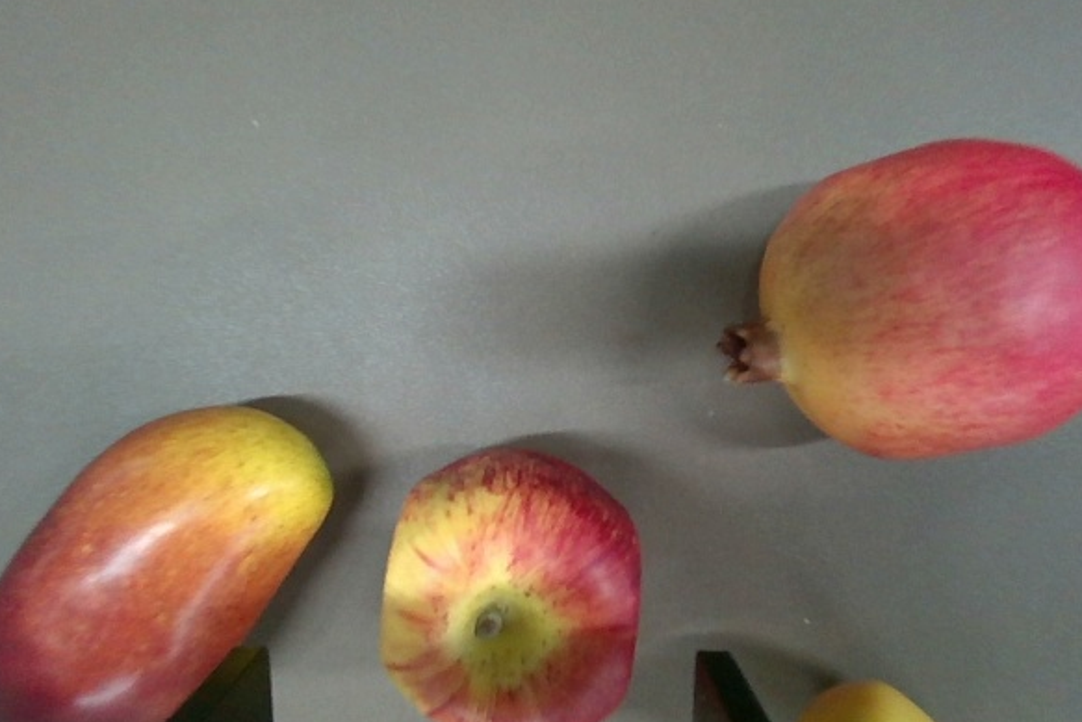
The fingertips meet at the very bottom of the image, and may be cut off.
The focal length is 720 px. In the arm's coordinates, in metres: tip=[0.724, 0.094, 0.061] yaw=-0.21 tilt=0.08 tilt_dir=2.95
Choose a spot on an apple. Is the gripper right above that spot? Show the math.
Apple: pixel (513, 624)
Spot straight below the gripper: (482, 690)
Gap right in the picture: about 0.006 m
Gap up in the picture: about 0.014 m
Picture right, in the arm's axes = (cos(yaw), sin(yaw)) = (cos(-0.21), sin(-0.21)) = (0.978, -0.208)
Picture up, in the arm's axes = (-sin(yaw), cos(yaw)) = (0.208, 0.978)
Move = gap right * picture right + gap up * picture up = 0.006 * (0.978, -0.208) + 0.014 * (0.208, 0.978) = (0.009, 0.012) m
New position = tip + move = (0.724, 0.094) + (0.009, 0.012) = (0.733, 0.106) m
Distance to move = sqrt(0.009^2 + 0.012^2) = 0.015 m
Lined up (within 0.02 m)? 0.015 < 0.02, so yes
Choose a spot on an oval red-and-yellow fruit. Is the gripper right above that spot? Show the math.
Oval red-and-yellow fruit: pixel (141, 568)
Spot straight below the gripper: (482, 690)
Gap right in the picture: about -0.087 m
Gap up in the picture: about 0.024 m
Picture right, in the arm's axes = (cos(yaw), sin(yaw)) = (cos(-0.21), sin(-0.21)) = (0.978, -0.208)
Picture up, in the arm's axes = (-sin(yaw), cos(yaw)) = (0.208, 0.978)
Move = gap right * picture right + gap up * picture up = -0.087 * (0.978, -0.208) + 0.024 * (0.208, 0.978) = (-0.080, 0.042) m
New position = tip + move = (0.724, 0.094) + (-0.080, 0.042) = (0.644, 0.136) m
Distance to move = sqrt((-0.080)^2 + 0.042^2) = 0.090 m
Lined up (within 0.02 m)? 0.090 >= 0.02, so no
